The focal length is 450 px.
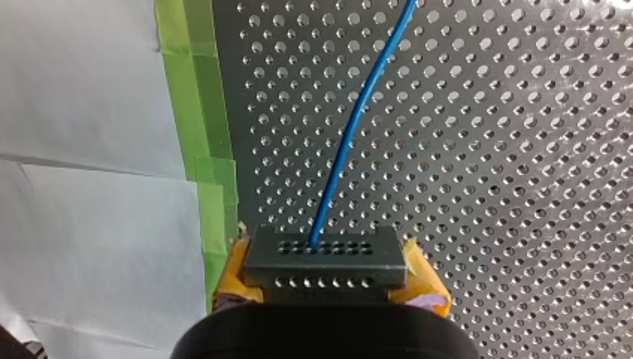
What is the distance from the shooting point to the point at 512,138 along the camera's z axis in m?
0.366

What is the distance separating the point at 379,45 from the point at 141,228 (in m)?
0.309

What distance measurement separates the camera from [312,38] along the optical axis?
36.0 centimetres

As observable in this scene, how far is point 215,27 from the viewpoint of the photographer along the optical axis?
37.0 centimetres

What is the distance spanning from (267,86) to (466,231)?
0.721ft

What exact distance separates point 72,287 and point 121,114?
259mm

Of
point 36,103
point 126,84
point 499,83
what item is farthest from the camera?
point 36,103

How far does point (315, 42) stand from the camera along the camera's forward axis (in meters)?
0.361

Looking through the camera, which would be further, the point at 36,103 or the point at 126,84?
the point at 36,103

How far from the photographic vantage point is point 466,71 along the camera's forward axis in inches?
13.78

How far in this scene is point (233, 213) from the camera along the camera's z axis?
0.444 metres

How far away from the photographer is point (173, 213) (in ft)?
1.506

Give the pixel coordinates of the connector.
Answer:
(324, 253)

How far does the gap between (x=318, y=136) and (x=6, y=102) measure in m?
0.315

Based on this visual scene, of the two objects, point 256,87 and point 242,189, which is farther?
point 242,189

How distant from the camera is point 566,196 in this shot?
0.380 m

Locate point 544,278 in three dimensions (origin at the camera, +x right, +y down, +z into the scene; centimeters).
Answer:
(20.8, 8.0, 41.5)

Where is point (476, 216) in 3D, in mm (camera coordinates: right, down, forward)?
(141, 21, 400)
